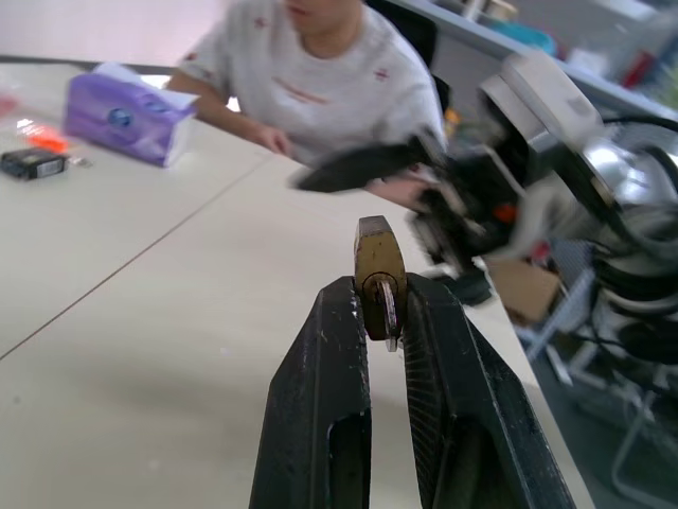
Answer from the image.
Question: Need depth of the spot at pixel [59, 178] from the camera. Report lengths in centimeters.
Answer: approx. 37.1 centimeters

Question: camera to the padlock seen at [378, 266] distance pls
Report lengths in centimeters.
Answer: approx. 9.7 centimeters

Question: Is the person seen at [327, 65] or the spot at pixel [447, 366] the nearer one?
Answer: the spot at pixel [447, 366]

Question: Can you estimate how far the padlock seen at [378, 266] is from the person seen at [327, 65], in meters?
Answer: approx. 0.773 meters

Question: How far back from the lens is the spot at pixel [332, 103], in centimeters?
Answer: approx. 79.8 centimeters

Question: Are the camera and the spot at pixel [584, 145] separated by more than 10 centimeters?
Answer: yep

